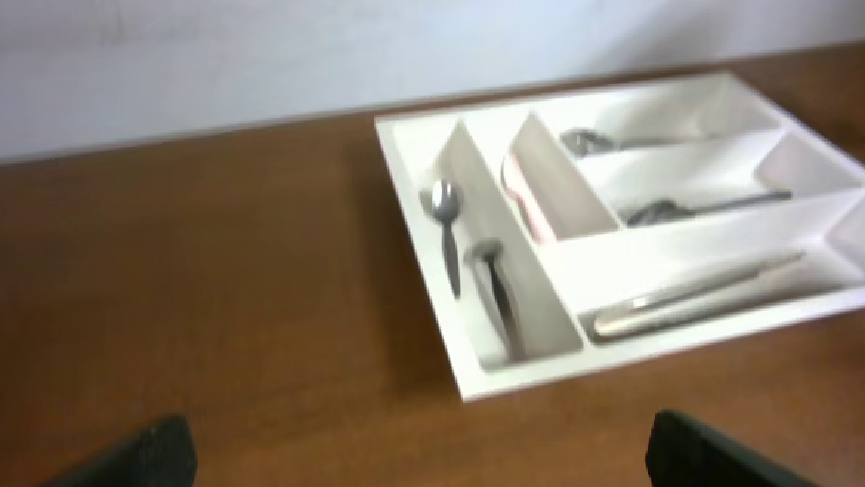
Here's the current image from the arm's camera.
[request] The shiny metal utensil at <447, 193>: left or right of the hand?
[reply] Right.
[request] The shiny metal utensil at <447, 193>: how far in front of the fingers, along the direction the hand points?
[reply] 0.408 metres.
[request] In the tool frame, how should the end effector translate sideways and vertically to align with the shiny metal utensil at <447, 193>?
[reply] Right by 0.023 metres; down by 0.077 metres.
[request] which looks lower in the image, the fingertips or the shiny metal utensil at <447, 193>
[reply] The fingertips.
